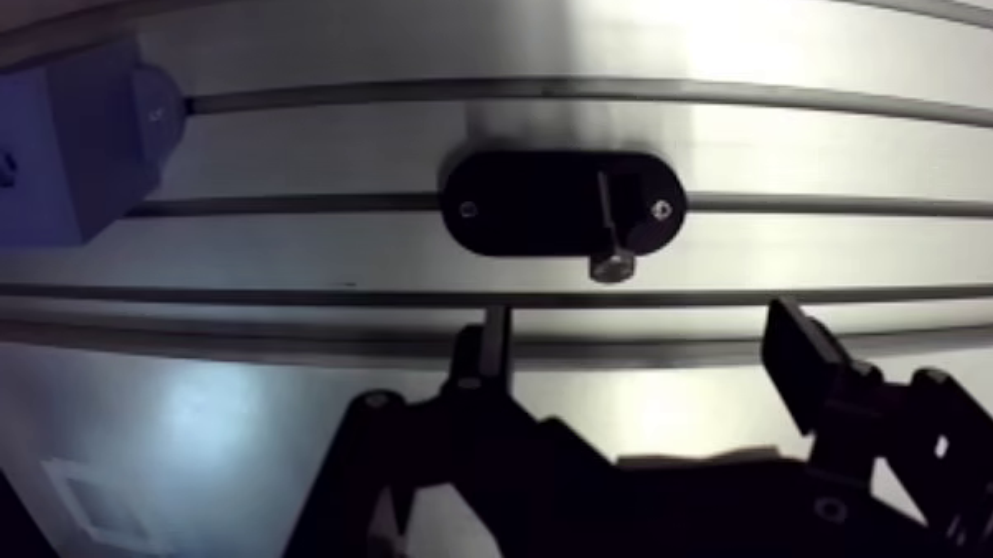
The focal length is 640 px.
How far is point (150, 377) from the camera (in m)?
0.309
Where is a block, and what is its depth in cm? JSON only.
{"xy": [68, 144], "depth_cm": 19.6}
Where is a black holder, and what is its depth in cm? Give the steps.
Location: (510, 202)
Edges: (440, 211), (682, 219)
Size in the image = √((682 − 440)² + (219 − 211)²) = 242 px
Real size ≈ 10.3 cm
Distance = focal length × real size / size in the image = 640 × 10.3 / 242 = 27.2 cm
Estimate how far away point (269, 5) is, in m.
0.235
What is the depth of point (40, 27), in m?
0.234
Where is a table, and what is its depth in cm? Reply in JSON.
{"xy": [744, 136], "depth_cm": 26.0}
